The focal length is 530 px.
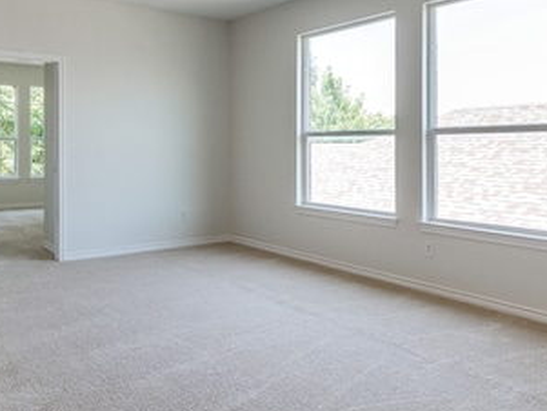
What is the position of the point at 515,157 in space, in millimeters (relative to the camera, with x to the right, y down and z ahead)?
(1656, -371, 4114)

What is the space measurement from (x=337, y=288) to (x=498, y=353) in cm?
142

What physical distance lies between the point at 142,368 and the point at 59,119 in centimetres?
314

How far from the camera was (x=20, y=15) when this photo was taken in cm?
466

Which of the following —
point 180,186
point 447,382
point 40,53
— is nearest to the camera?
point 447,382

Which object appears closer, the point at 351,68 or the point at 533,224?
the point at 533,224

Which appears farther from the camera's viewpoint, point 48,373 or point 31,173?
point 31,173

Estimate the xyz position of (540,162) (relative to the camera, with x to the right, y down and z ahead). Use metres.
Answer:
(1.77, -0.32, 4.00)

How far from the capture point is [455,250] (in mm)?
4442

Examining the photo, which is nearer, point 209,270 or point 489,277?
point 489,277

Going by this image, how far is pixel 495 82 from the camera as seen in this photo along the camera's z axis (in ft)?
13.6

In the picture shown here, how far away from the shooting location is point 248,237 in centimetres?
639

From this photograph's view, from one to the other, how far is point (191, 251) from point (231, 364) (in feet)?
9.70

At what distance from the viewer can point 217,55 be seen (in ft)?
20.6

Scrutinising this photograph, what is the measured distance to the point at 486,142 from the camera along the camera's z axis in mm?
4258

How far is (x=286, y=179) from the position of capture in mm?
5807

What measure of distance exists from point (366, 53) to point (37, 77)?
6745 millimetres

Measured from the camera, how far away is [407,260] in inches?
187

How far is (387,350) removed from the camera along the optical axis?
3.34m

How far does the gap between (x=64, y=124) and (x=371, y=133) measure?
9.76 ft

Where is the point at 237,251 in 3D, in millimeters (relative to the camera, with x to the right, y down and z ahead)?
(-440, 487, 5941)

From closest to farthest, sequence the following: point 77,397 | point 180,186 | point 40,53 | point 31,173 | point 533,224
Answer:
point 77,397
point 533,224
point 40,53
point 180,186
point 31,173

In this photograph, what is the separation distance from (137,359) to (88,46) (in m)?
3.51
